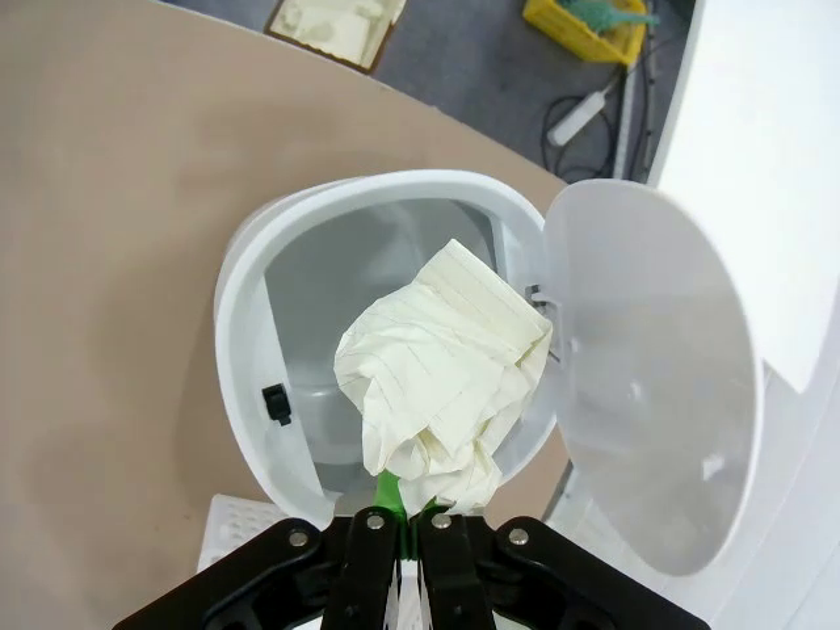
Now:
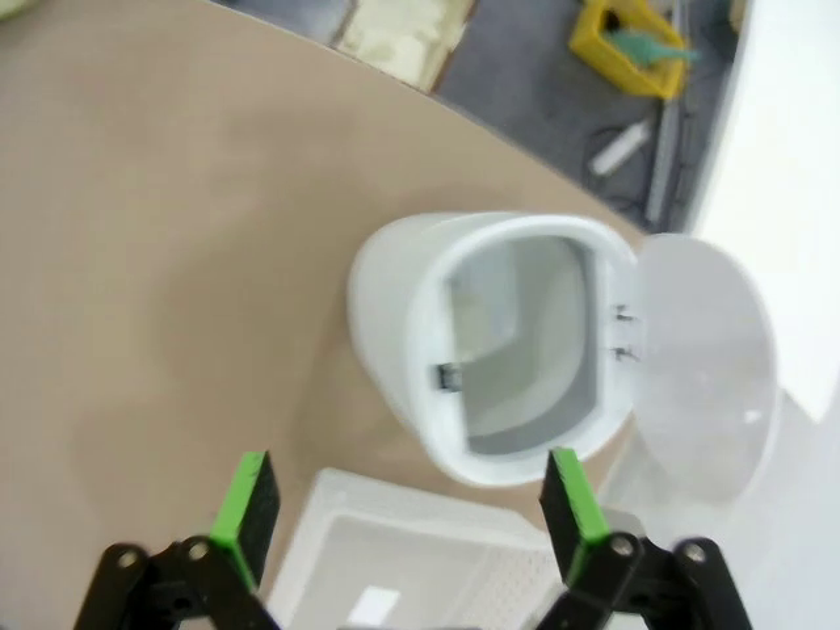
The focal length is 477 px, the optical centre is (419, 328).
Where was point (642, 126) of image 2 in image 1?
[604, 94]
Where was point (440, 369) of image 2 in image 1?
[264, 393]
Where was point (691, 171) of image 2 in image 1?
[657, 138]
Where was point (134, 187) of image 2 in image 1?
out of view
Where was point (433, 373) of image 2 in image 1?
[260, 398]
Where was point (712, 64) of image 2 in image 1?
[673, 28]
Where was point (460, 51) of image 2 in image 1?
[402, 25]
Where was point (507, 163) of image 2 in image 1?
[407, 123]
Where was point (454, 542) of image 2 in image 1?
hidden
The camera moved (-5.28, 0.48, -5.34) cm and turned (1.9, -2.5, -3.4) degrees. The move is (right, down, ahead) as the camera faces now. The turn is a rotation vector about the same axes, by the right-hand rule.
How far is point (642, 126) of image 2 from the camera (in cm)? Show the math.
In image 1: (604, 94)
Lens distortion: too large to triangulate
Estimated depth ≈ 140.9 cm
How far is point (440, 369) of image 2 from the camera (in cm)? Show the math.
In image 1: (264, 393)
Lens distortion: small
Corrected for the turn = (264, 393) rotated by (-1.9, 2.5, 3.4) degrees = (282, 400)
Disparity in x = 282 − 440 = -158 px
Pixels from centre = 282 − 419 = -137 px
Depth = (focal length × move right − pixels from centre × move ahead) / disparity = (477 × (-5.28) − (-137) × (-5.34)) / (-158) = (-2518.56 − 731.58) / (-158) = -3250.14 / (-158) = 20.6 cm
